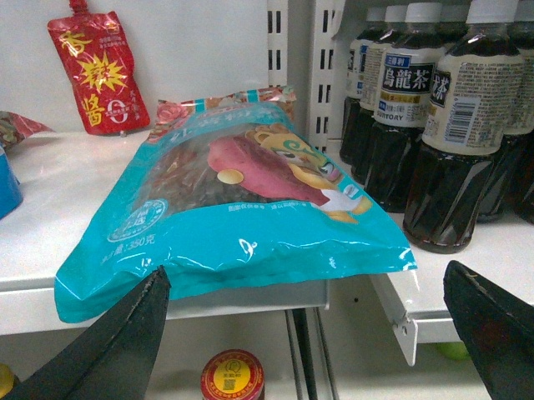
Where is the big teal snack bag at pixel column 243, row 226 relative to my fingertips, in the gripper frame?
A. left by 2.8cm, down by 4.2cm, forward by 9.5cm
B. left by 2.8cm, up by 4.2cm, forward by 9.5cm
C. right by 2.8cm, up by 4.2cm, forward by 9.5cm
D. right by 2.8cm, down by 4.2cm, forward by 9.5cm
A. left by 2.8cm, down by 4.2cm, forward by 9.5cm

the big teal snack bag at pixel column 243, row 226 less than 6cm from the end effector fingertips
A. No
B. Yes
A. No

